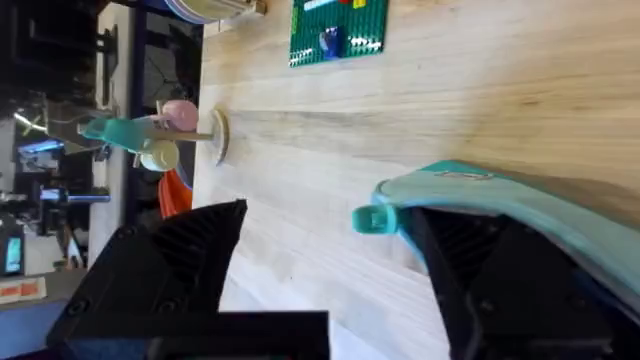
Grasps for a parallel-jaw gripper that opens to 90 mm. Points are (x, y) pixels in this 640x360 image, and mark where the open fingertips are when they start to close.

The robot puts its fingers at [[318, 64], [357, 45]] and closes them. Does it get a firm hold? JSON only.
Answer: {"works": true}

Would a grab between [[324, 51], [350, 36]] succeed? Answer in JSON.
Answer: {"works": true}

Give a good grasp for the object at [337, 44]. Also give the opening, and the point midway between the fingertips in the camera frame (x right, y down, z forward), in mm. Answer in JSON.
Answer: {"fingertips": [[333, 79], [343, 6]], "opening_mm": 77, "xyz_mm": [16, -142, 395]}

